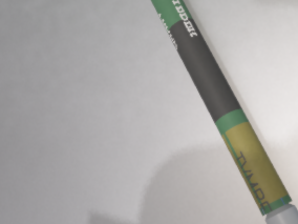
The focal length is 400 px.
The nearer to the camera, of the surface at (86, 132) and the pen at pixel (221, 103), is the pen at pixel (221, 103).
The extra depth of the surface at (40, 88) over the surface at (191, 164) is 28 mm.
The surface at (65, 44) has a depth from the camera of 122 mm.
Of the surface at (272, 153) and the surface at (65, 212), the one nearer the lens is the surface at (272, 153).
